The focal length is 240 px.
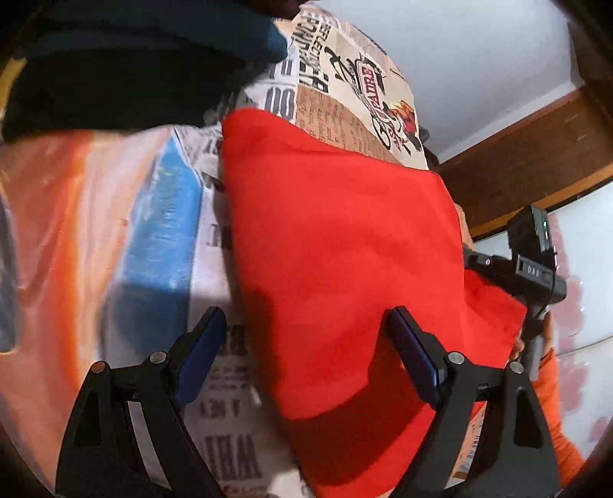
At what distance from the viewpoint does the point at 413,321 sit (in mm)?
95

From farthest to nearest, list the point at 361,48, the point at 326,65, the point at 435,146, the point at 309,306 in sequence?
the point at 435,146
the point at 361,48
the point at 326,65
the point at 309,306

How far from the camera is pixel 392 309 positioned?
10.9 cm

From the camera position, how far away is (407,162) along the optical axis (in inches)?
16.88

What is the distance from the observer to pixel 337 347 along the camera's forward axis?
100 mm

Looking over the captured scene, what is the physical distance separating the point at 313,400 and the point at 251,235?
3.37 inches

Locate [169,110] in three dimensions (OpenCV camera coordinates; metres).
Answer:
(-0.110, -0.110, 0.142)

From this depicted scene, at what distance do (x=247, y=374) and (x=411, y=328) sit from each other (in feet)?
0.300

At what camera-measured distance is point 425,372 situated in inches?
2.74

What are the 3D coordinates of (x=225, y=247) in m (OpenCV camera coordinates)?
(-0.048, 0.000, 0.132)

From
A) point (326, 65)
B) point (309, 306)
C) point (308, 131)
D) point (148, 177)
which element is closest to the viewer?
point (309, 306)

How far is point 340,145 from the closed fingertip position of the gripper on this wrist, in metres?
0.172

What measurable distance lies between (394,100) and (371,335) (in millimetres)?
589

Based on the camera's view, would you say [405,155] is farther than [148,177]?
Yes

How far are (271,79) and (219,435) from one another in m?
0.302

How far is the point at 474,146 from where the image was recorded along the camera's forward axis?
1550mm

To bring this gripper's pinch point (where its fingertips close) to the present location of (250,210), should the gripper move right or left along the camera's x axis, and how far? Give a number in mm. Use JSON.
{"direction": "left", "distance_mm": 28}

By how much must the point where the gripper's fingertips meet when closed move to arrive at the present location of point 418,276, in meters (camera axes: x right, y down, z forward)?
(0.070, -0.017, 0.003)

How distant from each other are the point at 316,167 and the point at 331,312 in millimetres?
76

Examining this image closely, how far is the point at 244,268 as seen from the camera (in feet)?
0.369

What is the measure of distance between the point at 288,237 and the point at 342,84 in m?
0.289

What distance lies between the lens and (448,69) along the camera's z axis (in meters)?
0.987

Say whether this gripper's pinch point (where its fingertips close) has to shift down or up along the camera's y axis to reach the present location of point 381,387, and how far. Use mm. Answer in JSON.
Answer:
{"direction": "down", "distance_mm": 37}

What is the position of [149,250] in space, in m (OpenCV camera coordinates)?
(-0.089, 0.002, 0.112)

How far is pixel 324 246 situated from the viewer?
0.364 feet

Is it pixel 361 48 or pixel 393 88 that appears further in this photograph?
pixel 393 88

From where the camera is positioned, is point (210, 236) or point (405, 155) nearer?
point (210, 236)
